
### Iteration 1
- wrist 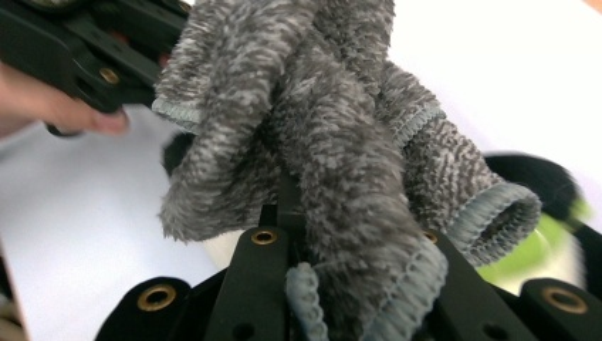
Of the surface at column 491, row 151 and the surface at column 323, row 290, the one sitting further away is the surface at column 491, row 151.

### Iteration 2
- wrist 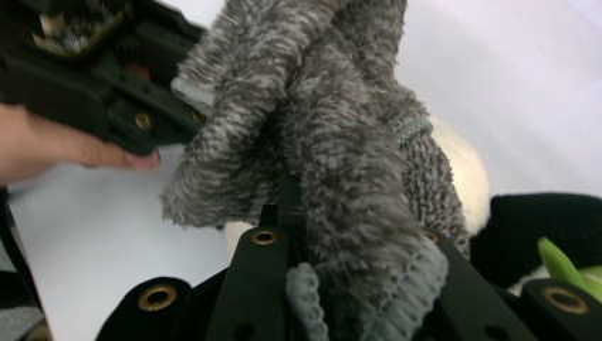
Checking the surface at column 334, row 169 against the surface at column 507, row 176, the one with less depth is the surface at column 334, row 169.
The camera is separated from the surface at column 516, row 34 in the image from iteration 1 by 9.7 inches.

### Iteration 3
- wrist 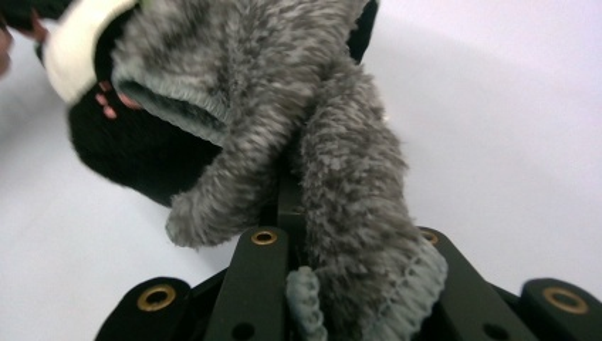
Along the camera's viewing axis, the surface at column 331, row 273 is 2.7 inches out.
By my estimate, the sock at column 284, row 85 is 3.4 inches from the camera.
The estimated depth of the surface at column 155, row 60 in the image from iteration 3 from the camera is 4.4 inches.
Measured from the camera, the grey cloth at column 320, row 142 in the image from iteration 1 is 3.2 inches away.

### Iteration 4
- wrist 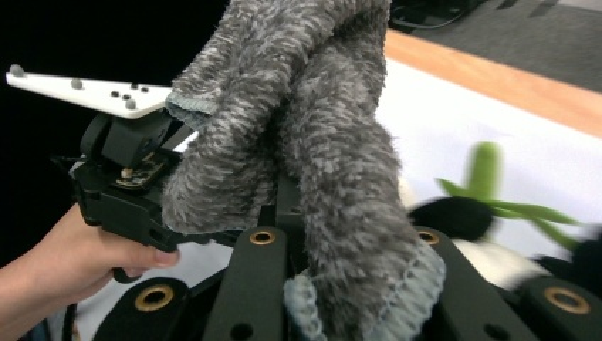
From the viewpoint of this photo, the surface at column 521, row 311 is 2.5 inches away.
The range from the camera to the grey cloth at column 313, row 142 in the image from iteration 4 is 3.2 inches.
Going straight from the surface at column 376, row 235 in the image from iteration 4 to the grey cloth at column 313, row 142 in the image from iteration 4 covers 1.2 inches.
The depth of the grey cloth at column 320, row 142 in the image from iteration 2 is 3.2 inches.
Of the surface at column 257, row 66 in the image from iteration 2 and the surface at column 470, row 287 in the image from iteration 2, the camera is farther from the surface at column 257, row 66 in the image from iteration 2.
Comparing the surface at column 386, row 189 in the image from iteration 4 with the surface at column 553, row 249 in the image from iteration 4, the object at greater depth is the surface at column 553, row 249 in the image from iteration 4.
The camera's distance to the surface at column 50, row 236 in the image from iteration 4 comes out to 8.5 inches.
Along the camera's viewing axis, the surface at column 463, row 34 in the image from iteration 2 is 9.4 inches out.
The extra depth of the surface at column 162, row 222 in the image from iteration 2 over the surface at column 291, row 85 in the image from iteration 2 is 5.7 inches.
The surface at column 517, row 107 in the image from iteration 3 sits 8.3 inches from the camera.
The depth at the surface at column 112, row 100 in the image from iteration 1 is 5.1 inches.
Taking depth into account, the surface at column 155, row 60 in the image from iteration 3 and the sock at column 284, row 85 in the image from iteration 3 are 2.2 inches apart.
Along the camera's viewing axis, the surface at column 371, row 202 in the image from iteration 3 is 2.7 inches out.
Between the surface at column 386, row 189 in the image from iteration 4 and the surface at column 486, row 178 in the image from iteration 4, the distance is 10.9 inches.
